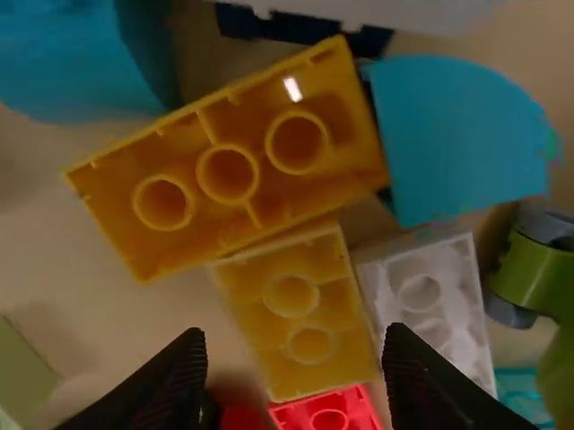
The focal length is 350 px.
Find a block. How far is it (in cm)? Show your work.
Pixel: (275, 150)
Edge pixels: (104, 231), (369, 107)
Apparent span = sqrt((369 - 104)^2 + (231 - 107)^2) = 293 px
True span: about 6.8 cm
Depth = focal length * true span / apparent span = 350 * 6.8 / 293 = 8.1 cm
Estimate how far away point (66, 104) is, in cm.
7.8
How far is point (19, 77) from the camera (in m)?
0.071
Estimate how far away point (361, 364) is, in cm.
10.1
